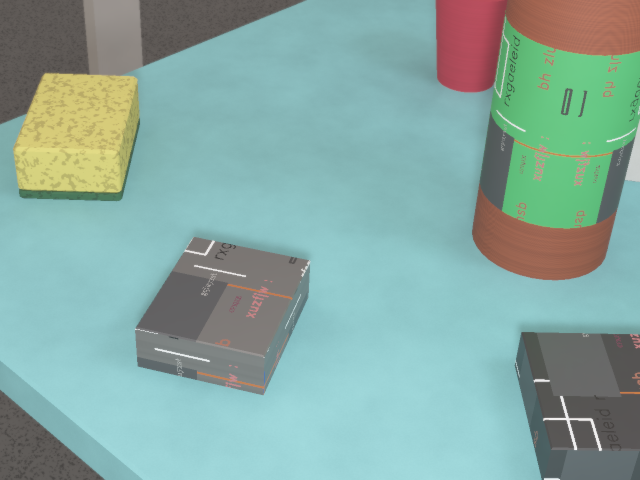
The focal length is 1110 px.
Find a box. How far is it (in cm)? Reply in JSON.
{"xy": [224, 315], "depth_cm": 60.8}
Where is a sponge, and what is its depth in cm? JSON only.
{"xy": [78, 138], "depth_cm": 73.0}
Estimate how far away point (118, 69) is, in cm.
260.8
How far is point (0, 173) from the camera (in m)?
0.76
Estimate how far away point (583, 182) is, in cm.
65.2
